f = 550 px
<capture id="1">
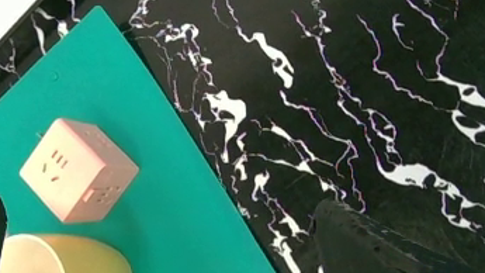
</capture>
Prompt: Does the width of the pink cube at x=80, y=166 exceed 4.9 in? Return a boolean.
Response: false

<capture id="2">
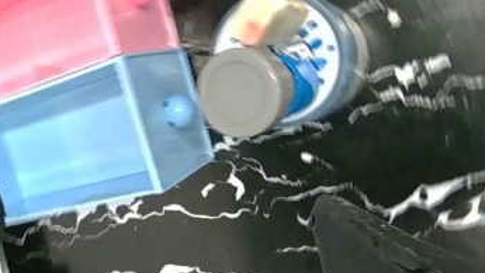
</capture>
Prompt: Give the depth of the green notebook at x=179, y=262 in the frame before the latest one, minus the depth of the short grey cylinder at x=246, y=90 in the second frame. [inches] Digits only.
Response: 9.3

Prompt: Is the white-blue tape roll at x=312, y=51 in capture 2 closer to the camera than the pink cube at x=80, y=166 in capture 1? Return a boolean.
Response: true

